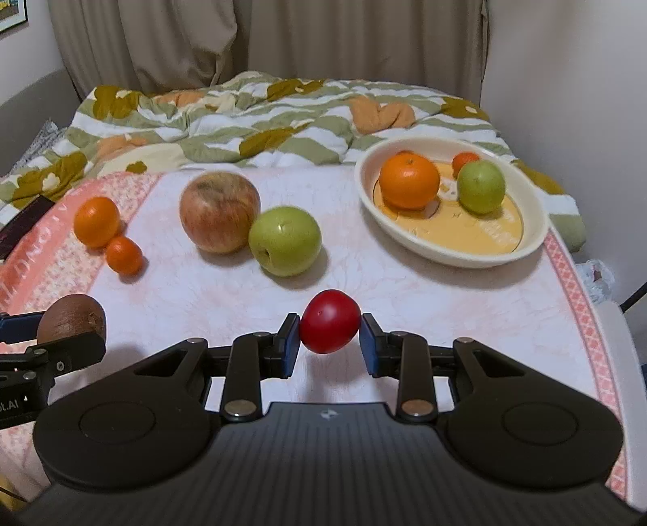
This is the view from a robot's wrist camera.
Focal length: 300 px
- viewer distance to the spot at (214,490): 3.3 cm.
- viewer distance to the spot at (142,336): 19.8 cm.
- viewer distance to the spot at (342,107): 79.9 cm.
- viewer distance to the spot at (310,7): 101.1 cm.
- viewer distance to the spot at (104,139): 77.1 cm.
